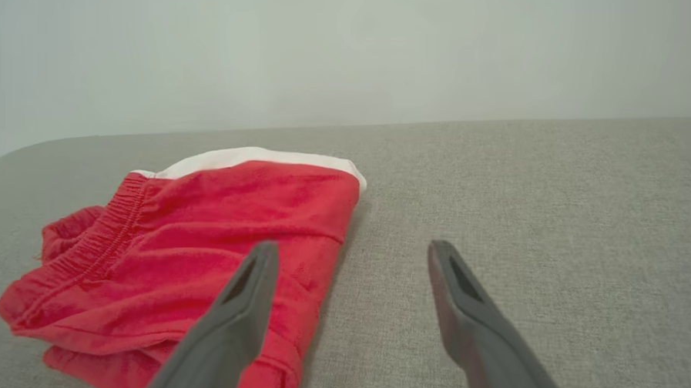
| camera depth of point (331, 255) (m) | 0.201 |
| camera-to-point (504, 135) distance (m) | 0.307 |
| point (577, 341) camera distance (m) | 0.155 |
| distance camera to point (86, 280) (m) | 0.194 |
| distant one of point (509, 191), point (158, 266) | point (509, 191) |
